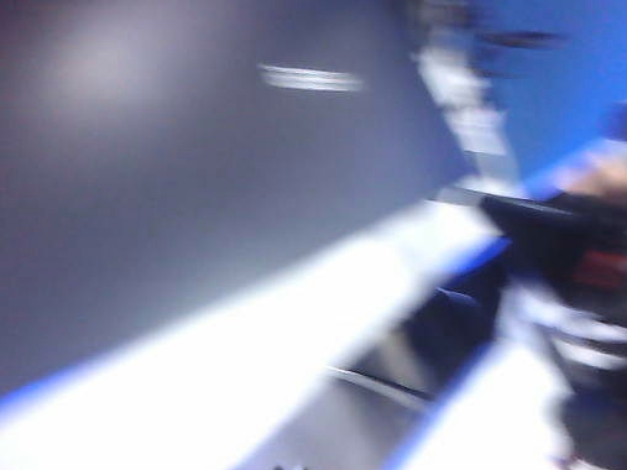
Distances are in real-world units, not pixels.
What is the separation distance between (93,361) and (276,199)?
0.274 feet

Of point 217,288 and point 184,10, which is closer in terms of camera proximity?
point 217,288

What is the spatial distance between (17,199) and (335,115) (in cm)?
14.7

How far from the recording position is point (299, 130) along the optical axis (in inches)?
8.41

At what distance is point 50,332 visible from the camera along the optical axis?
11.2 centimetres

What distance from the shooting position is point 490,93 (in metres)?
0.708

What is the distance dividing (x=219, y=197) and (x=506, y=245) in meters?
0.222

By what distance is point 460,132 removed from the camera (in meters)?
0.361

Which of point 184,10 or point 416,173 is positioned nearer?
point 184,10

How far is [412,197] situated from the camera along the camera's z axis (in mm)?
261

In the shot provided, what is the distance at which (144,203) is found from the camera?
14.3 centimetres

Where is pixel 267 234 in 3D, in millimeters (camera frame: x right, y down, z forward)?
(-14, 0, 172)

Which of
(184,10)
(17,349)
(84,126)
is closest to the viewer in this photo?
(17,349)

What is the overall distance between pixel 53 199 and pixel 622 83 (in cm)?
68.8

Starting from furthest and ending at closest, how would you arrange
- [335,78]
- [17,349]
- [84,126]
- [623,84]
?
[623,84] > [335,78] > [84,126] > [17,349]

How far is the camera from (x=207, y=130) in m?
0.174

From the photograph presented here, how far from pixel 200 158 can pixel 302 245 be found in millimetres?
42

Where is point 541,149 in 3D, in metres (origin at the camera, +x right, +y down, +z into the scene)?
(0.290, -0.110, 0.705)

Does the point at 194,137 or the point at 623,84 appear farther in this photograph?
the point at 623,84

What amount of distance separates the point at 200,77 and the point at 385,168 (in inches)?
3.92

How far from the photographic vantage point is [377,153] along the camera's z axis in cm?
25.4

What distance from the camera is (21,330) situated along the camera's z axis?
0.108 metres

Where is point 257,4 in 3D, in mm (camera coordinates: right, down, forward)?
(-22, -94, 234)
